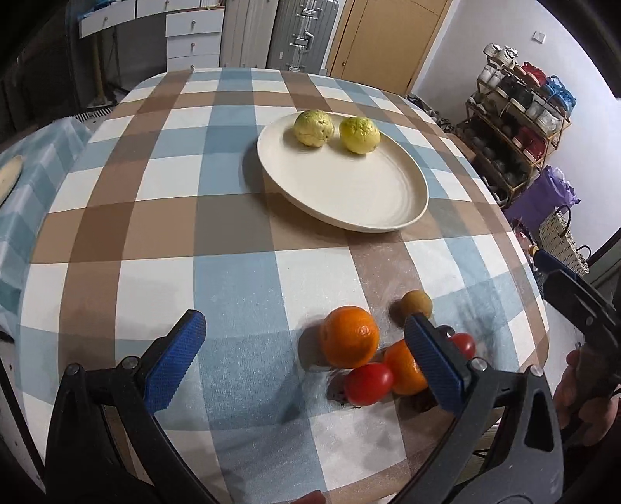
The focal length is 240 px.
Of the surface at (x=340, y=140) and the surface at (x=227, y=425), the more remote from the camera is the surface at (x=340, y=140).
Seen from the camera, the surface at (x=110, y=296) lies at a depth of 14.9cm.
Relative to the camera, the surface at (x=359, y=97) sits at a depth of 47.8cm.
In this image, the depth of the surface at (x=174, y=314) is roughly 16.0cm.
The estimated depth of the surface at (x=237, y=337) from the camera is 16.4cm.
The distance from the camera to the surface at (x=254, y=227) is 22.0cm.
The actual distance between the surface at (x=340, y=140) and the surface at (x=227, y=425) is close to 36.3cm.
